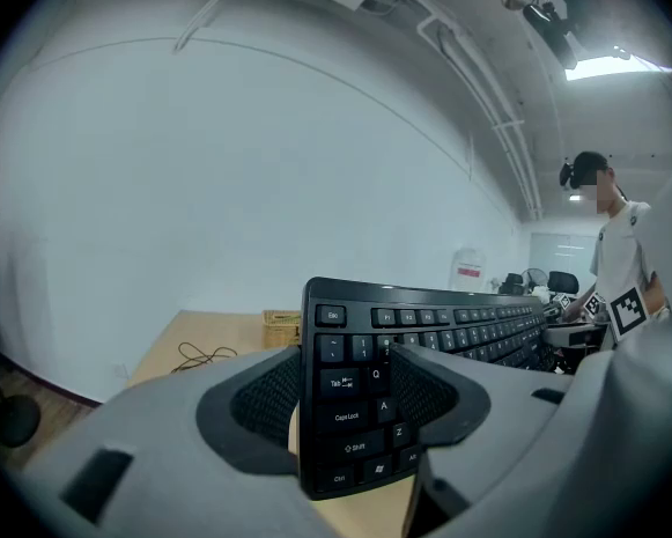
The camera sees the keyboard at (x=353, y=398) at a depth of 4 in.
The camera sees the surface at (x=190, y=215) at a depth of 22 in.
The camera sees the surface at (x=471, y=241) at a depth of 60 in.
The camera sees the surface at (x=179, y=286) at a depth of 23 in.
